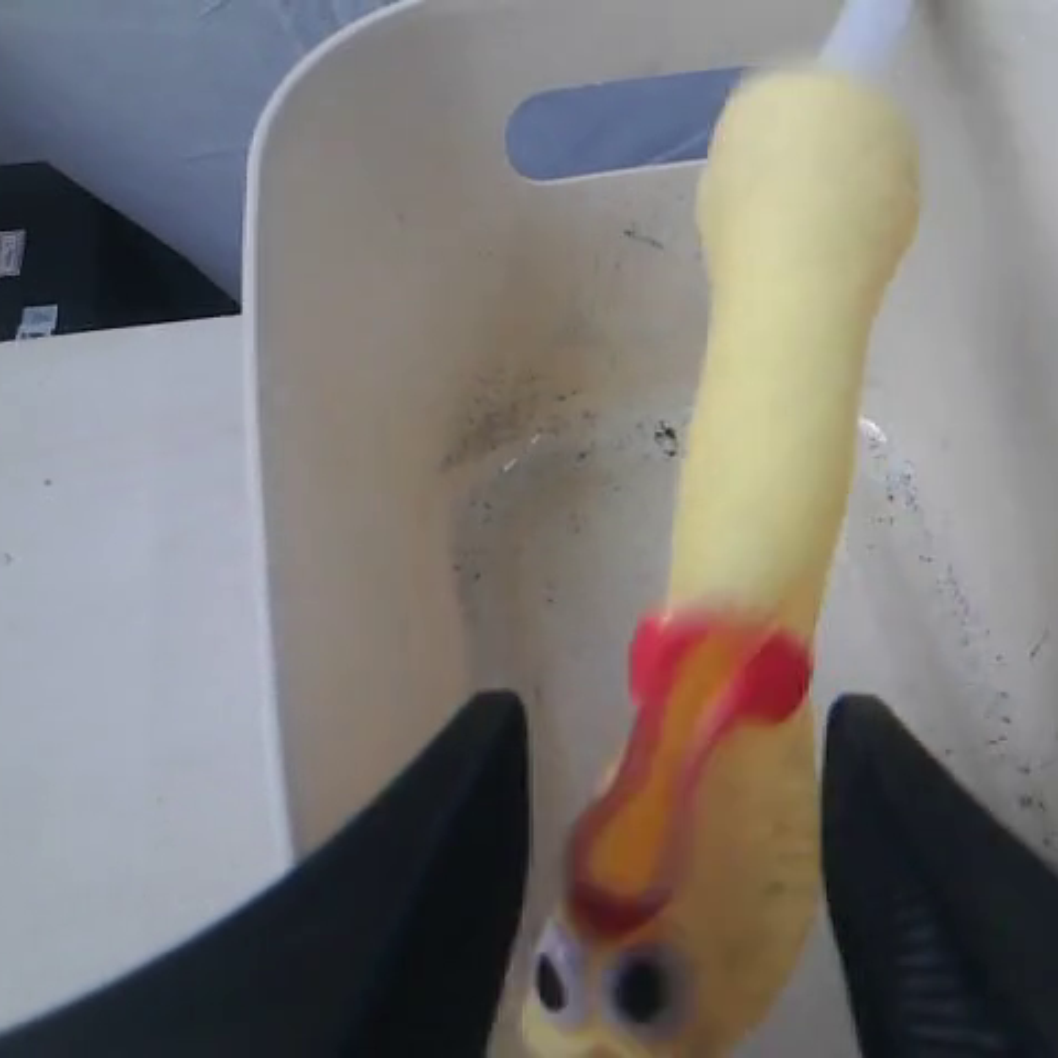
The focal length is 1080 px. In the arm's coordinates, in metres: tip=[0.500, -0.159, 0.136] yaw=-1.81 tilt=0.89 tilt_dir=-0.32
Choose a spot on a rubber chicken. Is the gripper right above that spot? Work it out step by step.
Rubber chicken: pixel (792, 188)
Going straight down, the gripper lands at: (609, 955)
Gap right in the image ≈ 0.014 m
Gap up in the image ≈ 0.074 m
Image right, in the arm's axes = (cos(yaw), sin(yaw)) = (cos(-1.81), sin(-1.81)) = (-0.237, -0.972)
Image up, in the arm's axes = (-sin(yaw), cos(yaw)) = (0.972, -0.237)
Move = gap right · image right + gap up · image up = 0.014 · (-0.237, -0.972) + 0.074 · (0.972, -0.237) = (0.069, -0.031) m
Goal = tip + move = (0.500, -0.159) + (0.069, -0.031) = (0.569, -0.190) m
Length of the move = √(0.069² + (-0.031)²) = 0.076 m
Lined up (within 0.02 m)? 0.076 ≥ 0.02, so no
